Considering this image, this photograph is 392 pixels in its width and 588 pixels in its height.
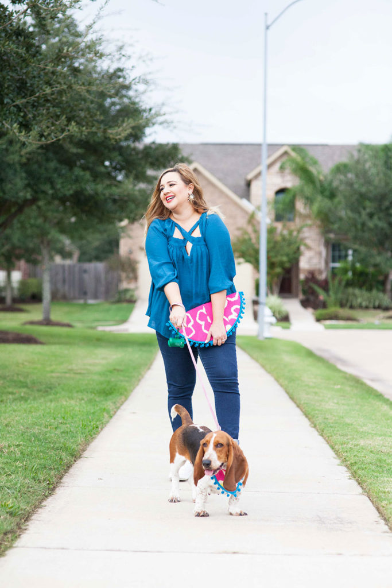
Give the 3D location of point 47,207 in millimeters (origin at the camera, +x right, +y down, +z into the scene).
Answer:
(-3874, -2251, 17312)

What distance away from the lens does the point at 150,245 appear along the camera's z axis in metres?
4.19

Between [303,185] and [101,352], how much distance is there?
2039 centimetres

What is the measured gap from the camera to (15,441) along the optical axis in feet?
17.3

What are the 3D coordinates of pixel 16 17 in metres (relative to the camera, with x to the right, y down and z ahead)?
(-1.69, -2.59, 6.24)

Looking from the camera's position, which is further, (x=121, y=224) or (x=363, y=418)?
(x=121, y=224)

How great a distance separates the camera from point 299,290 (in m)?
33.0

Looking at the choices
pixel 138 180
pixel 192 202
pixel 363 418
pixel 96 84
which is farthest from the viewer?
pixel 138 180

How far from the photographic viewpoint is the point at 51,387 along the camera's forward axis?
27.9 ft

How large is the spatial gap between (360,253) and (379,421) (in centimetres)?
2448

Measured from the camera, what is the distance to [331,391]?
888cm

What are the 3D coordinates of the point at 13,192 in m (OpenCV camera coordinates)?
(-3.39, -1.89, 12.34)

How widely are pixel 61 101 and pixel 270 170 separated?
26.1m

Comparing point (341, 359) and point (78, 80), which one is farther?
point (341, 359)

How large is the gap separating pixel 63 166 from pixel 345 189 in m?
19.4

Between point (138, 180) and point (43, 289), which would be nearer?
point (138, 180)

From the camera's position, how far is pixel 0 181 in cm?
1250

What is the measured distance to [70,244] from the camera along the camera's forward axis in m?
36.8

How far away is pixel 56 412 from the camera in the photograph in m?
6.68

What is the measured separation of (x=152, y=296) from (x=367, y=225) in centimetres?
2660

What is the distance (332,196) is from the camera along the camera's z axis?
3216cm

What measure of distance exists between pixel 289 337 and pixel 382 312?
10.9 meters

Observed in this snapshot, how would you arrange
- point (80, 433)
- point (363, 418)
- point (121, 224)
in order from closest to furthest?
1. point (80, 433)
2. point (363, 418)
3. point (121, 224)
